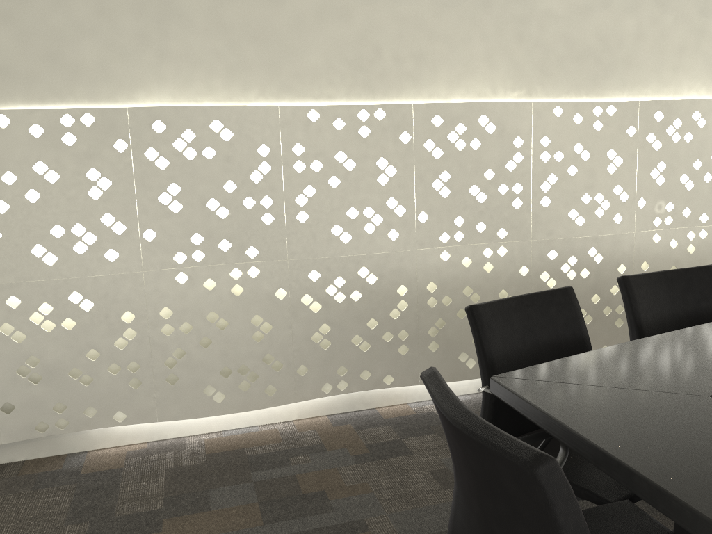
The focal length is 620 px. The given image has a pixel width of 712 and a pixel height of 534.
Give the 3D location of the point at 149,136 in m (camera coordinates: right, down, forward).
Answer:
(-0.82, -0.52, 2.44)

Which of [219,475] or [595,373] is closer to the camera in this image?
[595,373]

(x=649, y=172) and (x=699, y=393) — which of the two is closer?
(x=699, y=393)

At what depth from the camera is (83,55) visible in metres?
2.40

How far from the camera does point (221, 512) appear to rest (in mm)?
2106

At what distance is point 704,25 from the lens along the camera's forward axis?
3150mm

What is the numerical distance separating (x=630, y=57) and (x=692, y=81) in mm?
405

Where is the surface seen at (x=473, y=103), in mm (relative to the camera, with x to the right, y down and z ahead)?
(531, -738, 2779)

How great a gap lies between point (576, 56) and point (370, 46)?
104cm

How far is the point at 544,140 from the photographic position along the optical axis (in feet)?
9.83

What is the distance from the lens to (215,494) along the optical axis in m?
2.23

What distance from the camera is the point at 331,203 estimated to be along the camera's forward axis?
2683mm

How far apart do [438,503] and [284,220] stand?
1287 millimetres

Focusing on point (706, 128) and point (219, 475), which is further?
point (706, 128)

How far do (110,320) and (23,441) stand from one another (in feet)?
2.05

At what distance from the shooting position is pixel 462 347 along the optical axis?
296 cm

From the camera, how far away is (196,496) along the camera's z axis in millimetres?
2215

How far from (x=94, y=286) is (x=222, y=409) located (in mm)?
740

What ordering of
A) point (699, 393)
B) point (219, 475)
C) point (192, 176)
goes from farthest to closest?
point (192, 176) > point (219, 475) > point (699, 393)

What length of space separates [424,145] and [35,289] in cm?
174

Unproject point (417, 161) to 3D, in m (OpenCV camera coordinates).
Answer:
(0.28, -0.47, 2.77)

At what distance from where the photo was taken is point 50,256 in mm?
2469

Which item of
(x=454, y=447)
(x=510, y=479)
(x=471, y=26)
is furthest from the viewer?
(x=471, y=26)
